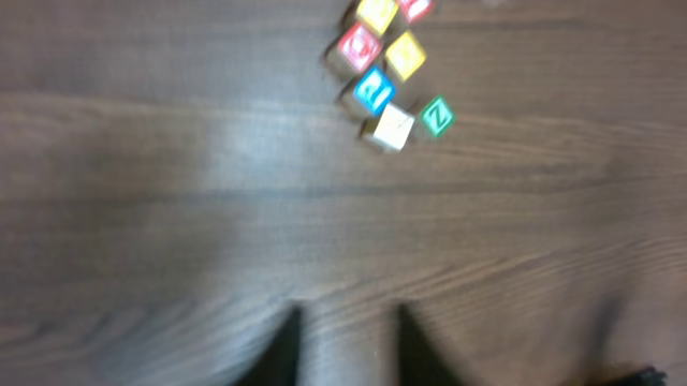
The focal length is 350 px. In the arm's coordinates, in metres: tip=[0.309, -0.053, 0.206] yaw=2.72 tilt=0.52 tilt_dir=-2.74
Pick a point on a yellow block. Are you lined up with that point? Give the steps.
Yellow block: at (406, 55)
Where the gripper would land: (251, 212)
Gap right in the image ~ 0.129 m
Gap up in the image ~ 0.138 m
Image right, in the arm's axes = (cos(yaw), sin(yaw)) = (cos(2.72), sin(2.72)) = (-0.912, 0.409)
Image up, in the arm's axes = (-sin(yaw), cos(yaw)) = (-0.409, -0.912)
Move = gap right * image right + gap up * image up = 0.129 * (-0.912, 0.409) + 0.138 * (-0.409, -0.912) = (-0.174, -0.073) m
Goal = tip + move = (0.309, -0.053) + (-0.174, -0.073) = (0.135, -0.126) m
Distance to move = sqrt((-0.174)**2 + (-0.073)**2) = 0.189 m
Lined up (within 0.02 m)? 0.189 >= 0.02, so no
